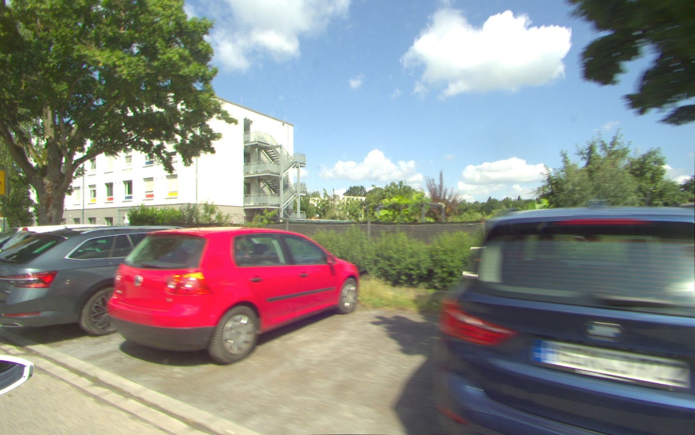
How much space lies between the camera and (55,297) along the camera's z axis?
4501 millimetres

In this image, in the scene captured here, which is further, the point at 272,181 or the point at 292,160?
the point at 272,181

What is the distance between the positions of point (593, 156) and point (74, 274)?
18.9 meters

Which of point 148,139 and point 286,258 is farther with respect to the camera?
point 148,139

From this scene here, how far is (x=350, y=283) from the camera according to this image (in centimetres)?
619

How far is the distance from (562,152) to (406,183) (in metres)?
11.8

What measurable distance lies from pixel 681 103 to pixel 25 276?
8.10 m

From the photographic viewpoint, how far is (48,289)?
4.47 meters

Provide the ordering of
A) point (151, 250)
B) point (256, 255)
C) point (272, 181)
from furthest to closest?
point (272, 181) → point (256, 255) → point (151, 250)

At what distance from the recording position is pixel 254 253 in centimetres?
488

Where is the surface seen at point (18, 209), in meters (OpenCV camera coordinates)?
(-18.82, -0.81, 20.27)

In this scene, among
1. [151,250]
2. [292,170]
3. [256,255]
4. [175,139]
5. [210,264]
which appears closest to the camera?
[210,264]

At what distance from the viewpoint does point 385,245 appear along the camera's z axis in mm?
9294

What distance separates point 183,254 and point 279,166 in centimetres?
2904

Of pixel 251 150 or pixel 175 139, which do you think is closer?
pixel 175 139

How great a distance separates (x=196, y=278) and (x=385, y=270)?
5.69 metres

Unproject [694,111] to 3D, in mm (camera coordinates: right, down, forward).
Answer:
(3766, -1177, 3864)

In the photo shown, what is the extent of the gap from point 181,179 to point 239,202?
5.59 metres

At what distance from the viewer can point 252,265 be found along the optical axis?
14.0ft

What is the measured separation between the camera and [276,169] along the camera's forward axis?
3240cm

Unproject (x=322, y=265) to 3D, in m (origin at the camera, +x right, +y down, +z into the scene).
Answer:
(-0.39, 0.63, 5.56)

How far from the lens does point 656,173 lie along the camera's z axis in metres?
14.3

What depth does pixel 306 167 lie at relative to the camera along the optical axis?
3603 centimetres
